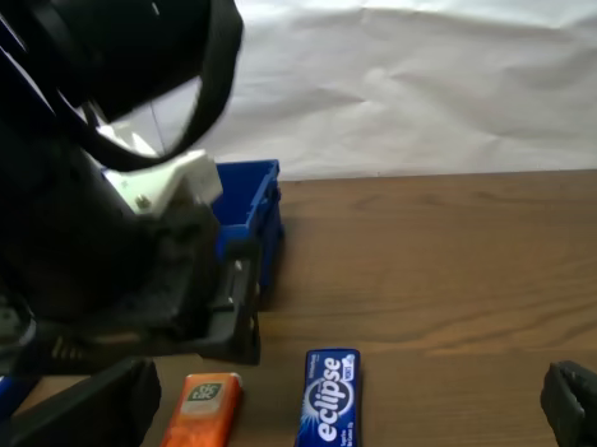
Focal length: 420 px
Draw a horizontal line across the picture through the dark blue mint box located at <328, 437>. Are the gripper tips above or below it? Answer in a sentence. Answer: In the picture, the gripper tips are above the dark blue mint box located at <328, 437>.
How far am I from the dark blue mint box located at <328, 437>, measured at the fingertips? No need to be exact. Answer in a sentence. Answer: The gap is 169 millimetres.
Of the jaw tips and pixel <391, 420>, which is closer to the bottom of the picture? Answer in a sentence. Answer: Pixel <391, 420> is closer to the bottom edge than the jaw tips.
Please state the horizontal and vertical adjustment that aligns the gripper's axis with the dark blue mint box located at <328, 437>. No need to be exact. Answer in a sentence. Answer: Shift 16 millimetres left and 146 millimetres down.
